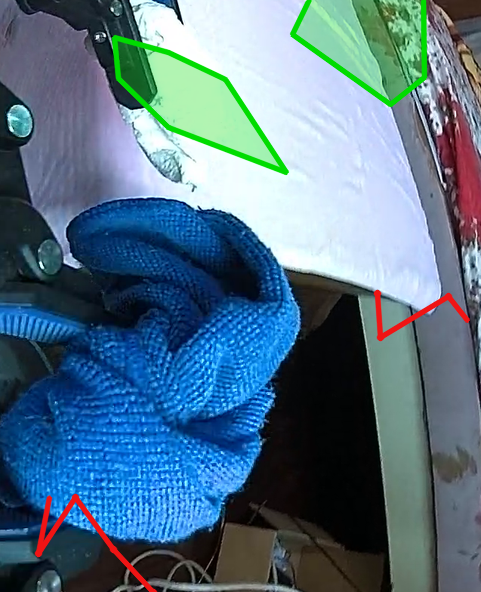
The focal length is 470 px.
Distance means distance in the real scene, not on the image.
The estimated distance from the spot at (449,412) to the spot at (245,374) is 69.8 cm.
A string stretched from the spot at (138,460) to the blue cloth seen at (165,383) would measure 1.6 cm.
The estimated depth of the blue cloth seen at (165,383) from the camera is 8.9 cm.
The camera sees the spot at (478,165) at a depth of 76.9 cm.
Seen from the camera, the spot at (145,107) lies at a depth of 18.2 cm.
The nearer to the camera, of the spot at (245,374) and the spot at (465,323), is the spot at (245,374).
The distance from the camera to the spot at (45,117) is 31.9 cm.
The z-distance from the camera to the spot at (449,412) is 68.7 cm.
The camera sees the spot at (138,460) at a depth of 7.9 cm.
